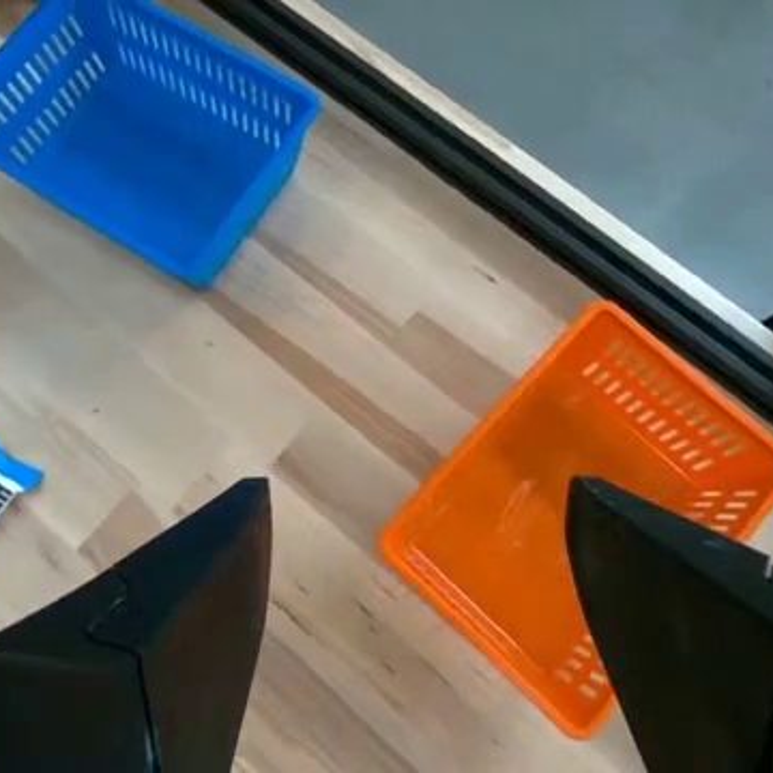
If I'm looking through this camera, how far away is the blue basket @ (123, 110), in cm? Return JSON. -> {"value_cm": 39.6}
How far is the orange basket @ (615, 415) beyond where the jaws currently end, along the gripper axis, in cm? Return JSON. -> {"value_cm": 23.4}
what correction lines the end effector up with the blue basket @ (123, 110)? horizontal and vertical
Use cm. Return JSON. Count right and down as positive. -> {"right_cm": -14.9, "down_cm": -6.4}
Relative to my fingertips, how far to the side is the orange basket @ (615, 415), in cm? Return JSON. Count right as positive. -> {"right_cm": 11.7}
